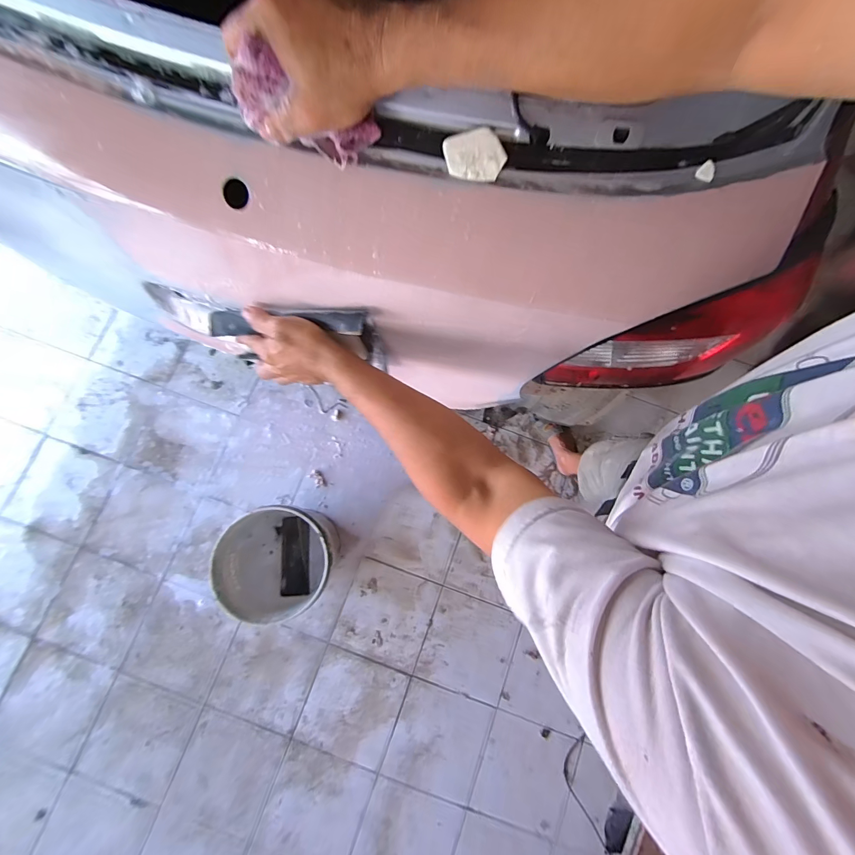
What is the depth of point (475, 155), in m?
0.328
